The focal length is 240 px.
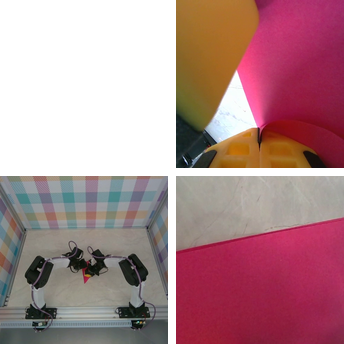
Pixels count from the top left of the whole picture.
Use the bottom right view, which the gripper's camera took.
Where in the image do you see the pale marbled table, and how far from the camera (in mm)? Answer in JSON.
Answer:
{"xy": [219, 183], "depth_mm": 77}

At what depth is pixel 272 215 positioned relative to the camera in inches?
3.47

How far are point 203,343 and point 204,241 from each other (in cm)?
3.5

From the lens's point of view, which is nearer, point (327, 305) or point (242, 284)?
point (242, 284)

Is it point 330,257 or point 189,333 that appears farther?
point 330,257

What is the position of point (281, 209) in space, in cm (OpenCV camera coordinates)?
(0.8, -1.9, 9.0)

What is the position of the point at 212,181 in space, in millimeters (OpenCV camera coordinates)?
(-15, -24, 75)

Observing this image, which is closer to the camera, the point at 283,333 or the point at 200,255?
the point at 200,255

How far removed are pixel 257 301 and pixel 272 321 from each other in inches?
0.46

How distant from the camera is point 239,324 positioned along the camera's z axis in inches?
3.38

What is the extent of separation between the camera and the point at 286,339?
0.099 m

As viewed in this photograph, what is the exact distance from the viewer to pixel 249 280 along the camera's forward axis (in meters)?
0.085

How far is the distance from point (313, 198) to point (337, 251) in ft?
0.088

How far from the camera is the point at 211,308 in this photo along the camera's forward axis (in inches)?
3.13

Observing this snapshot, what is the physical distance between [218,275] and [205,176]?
0.031 meters

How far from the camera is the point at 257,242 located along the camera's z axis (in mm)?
85

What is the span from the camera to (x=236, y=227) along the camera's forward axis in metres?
0.082

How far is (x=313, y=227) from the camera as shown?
0.322ft

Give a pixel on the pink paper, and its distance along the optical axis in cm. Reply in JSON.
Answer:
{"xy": [261, 293], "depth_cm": 8.9}
